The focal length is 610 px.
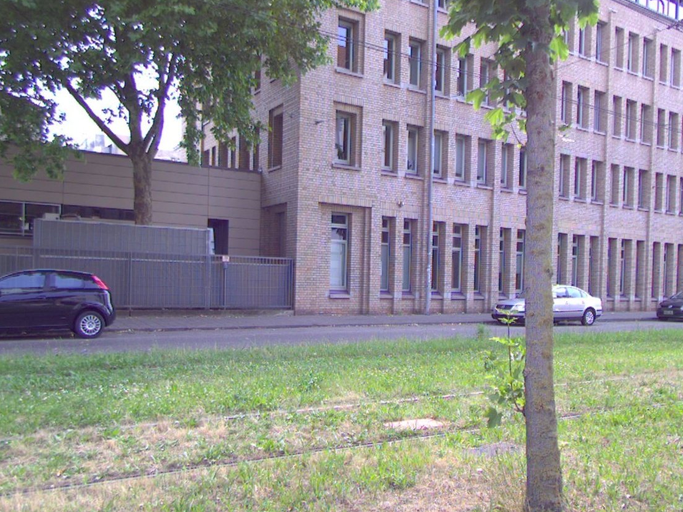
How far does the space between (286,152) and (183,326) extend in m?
8.41

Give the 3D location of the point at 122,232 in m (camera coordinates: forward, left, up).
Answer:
(18.47, 6.59, 0.68)

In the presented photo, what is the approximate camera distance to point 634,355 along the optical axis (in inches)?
425

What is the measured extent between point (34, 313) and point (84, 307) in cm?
99

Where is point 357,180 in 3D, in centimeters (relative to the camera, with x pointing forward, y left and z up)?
(2258, -59, 265)

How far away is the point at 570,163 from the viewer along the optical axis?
3007 centimetres

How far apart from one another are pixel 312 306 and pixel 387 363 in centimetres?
1257

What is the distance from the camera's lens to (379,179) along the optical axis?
76.7 ft

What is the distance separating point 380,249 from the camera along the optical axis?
2397 centimetres

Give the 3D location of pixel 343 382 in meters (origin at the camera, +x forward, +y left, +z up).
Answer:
(7.69, -0.02, -1.55)

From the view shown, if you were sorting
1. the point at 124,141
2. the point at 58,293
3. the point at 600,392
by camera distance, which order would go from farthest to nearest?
1. the point at 124,141
2. the point at 58,293
3. the point at 600,392

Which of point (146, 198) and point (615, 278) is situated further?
point (615, 278)

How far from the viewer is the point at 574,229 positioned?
29307 mm

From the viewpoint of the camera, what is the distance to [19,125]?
14.0 metres

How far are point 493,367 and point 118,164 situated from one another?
65.8 feet

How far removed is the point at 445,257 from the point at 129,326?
534 inches

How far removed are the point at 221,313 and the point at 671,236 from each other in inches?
1034

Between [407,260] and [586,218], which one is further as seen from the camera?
[586,218]

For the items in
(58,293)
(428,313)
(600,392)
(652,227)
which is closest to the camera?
(600,392)

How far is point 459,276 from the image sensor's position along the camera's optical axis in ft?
84.6

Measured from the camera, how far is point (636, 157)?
31925 mm

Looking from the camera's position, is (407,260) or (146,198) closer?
(146,198)

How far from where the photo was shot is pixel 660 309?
2691cm
